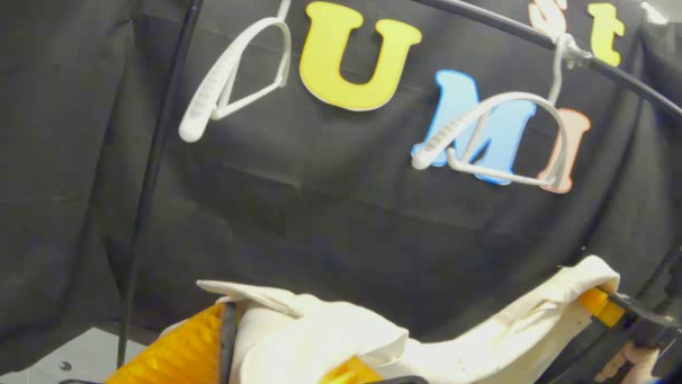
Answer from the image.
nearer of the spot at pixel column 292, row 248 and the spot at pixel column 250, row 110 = The spot at pixel column 250, row 110
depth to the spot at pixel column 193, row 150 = 90.0 cm
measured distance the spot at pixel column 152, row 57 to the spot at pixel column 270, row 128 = 40.1 cm
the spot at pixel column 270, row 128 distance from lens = 90.2 cm
